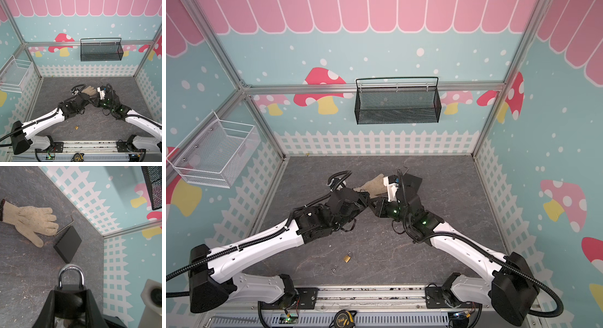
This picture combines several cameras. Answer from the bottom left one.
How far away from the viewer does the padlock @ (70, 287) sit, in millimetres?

About 90 mm from the camera.

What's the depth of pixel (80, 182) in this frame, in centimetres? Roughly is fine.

48 cm or so.

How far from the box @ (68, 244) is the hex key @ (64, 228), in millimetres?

I get 86 mm.

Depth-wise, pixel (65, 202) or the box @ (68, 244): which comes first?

The box @ (68, 244) is nearer the lens.

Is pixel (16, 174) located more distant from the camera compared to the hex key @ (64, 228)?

no

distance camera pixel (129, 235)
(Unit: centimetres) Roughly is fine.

It's about 76 cm away.

